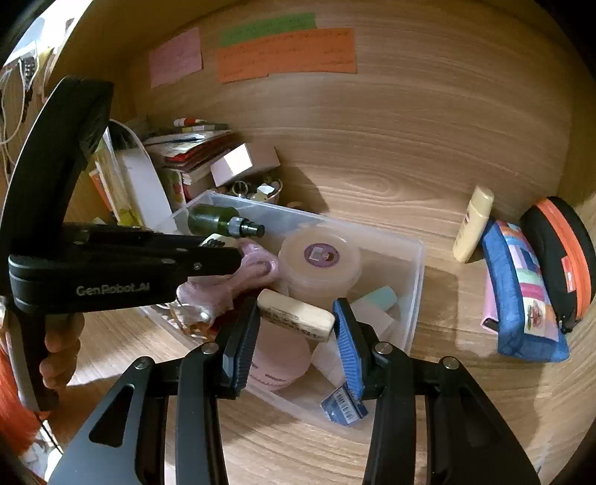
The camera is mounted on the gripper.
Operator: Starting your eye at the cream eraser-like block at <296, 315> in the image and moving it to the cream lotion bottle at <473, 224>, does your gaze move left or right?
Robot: Right.
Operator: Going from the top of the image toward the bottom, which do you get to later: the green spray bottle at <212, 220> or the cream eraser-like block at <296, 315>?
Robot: The cream eraser-like block.
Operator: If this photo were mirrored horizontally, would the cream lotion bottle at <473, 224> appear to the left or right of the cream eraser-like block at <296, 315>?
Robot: Left.
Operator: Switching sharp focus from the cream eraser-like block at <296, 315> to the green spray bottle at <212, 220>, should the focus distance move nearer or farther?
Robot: Farther.
